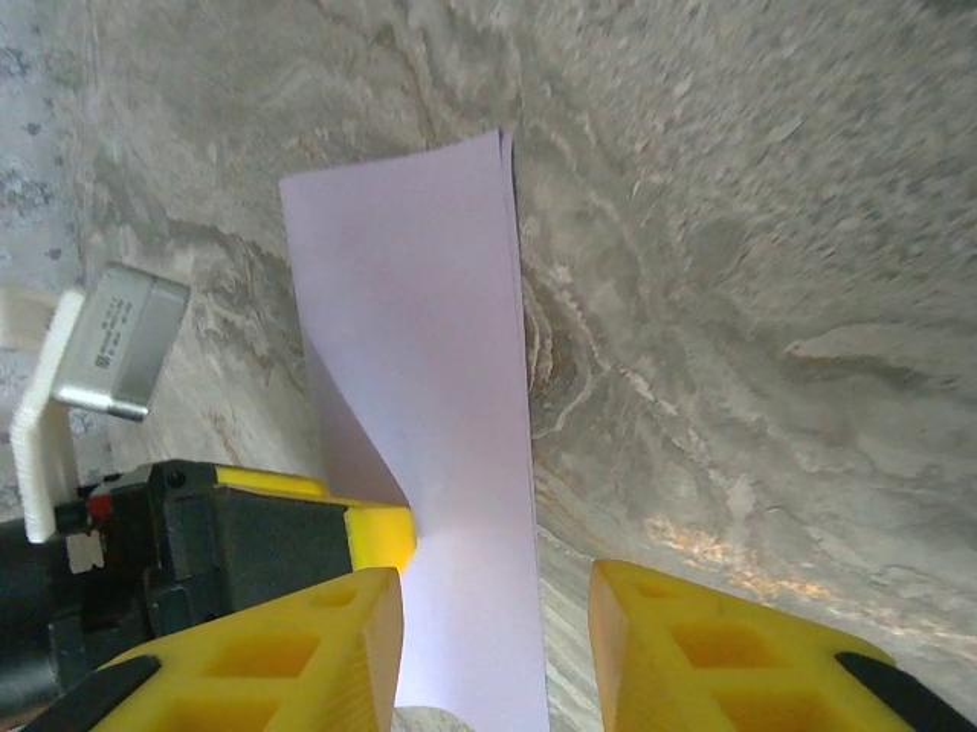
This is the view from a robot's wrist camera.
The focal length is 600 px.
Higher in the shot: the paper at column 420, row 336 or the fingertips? the paper at column 420, row 336
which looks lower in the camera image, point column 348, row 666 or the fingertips point column 348, row 666
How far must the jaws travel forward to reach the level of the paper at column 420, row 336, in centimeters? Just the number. 11.0
